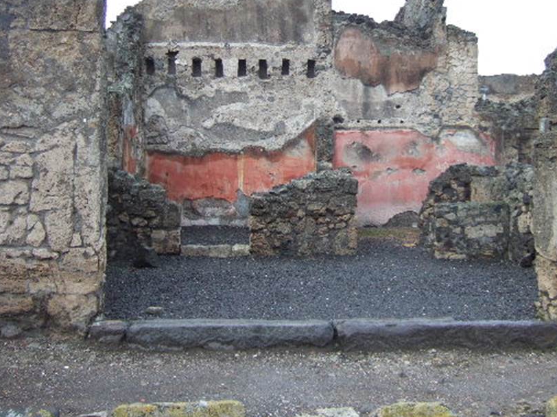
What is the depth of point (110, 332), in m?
4.664
